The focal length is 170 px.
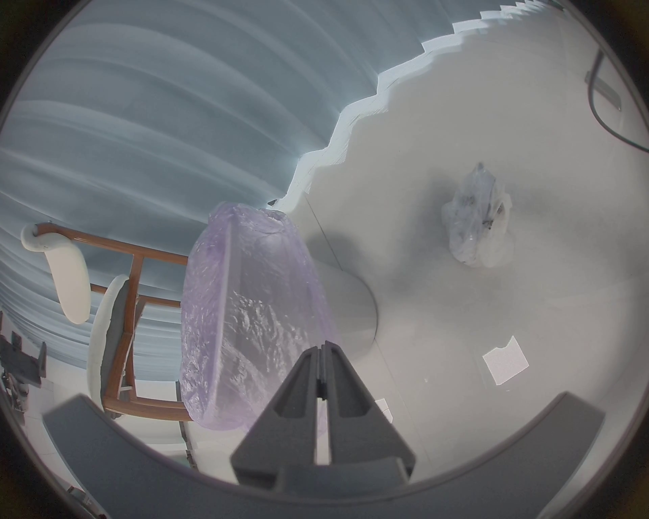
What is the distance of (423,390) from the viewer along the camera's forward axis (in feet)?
0.62

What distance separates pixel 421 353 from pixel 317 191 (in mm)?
448

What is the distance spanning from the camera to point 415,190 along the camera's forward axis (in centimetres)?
27.4

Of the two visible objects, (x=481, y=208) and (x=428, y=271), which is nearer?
(x=481, y=208)

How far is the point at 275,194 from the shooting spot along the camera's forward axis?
0.53 m

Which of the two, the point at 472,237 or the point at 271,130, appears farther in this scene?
the point at 271,130

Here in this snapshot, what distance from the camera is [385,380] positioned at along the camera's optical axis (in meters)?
0.23

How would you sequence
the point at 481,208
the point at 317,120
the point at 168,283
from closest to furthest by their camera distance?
the point at 481,208, the point at 317,120, the point at 168,283

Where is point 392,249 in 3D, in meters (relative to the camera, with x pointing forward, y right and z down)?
(0.283, 0.116, -0.017)

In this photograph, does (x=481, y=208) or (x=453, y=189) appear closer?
(x=481, y=208)

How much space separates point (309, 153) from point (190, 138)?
1.136 feet

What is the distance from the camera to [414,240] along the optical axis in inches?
10.21

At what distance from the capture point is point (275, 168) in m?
0.49

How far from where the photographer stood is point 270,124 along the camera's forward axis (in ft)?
1.28

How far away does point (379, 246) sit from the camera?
301 mm

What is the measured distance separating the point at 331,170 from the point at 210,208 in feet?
1.30

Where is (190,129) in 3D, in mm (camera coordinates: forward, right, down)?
(312, -341, -333)

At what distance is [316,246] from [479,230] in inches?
12.86

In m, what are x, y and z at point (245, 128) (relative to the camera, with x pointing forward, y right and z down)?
(0.394, -0.219, -0.367)

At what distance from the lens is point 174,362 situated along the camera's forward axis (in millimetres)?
1357

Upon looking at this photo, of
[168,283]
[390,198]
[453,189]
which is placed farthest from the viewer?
[168,283]

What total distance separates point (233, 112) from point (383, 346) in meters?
0.63

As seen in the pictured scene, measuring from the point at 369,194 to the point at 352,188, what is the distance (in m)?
0.06
